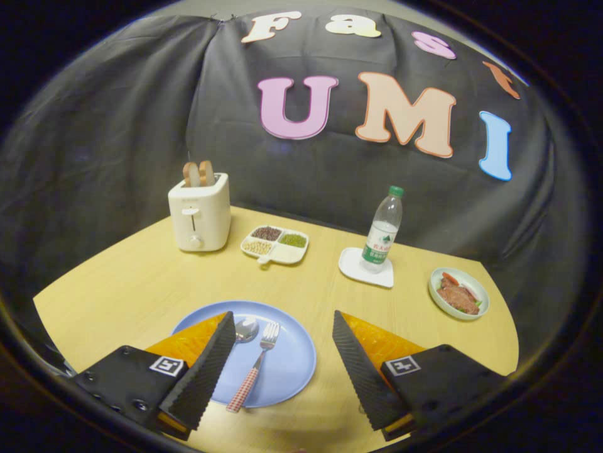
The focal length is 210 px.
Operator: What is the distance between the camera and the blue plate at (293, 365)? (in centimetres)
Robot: 22.2 centimetres.
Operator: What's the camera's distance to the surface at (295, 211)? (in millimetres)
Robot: I'd say 770 millimetres.
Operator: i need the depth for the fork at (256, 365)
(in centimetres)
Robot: 21.5 centimetres from the camera.
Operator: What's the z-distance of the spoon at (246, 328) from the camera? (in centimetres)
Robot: 27.1 centimetres or so.
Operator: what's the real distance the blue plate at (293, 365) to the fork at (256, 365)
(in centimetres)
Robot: About 5.1 centimetres, straight-line.
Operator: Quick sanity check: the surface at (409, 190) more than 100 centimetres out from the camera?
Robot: no
